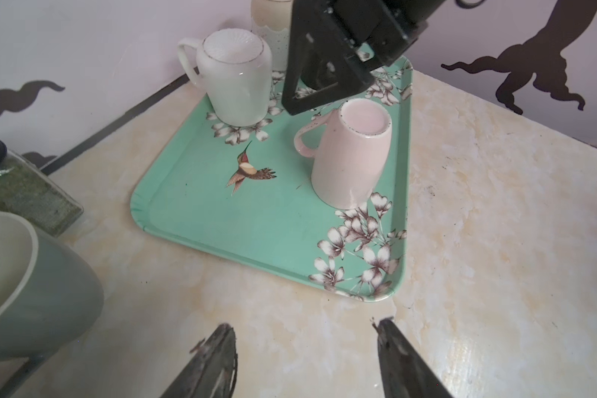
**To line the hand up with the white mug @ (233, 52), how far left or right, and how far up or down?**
3.2 inches to the left; 3.8 inches up

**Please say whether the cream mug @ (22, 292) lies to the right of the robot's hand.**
nope

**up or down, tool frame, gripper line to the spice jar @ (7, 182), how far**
0.2 inches up

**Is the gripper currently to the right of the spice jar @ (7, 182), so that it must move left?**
yep

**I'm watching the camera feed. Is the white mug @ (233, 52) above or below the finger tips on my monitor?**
above

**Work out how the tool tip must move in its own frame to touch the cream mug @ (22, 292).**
6.3 inches to the left; 0.9 inches down; 1.8 inches forward

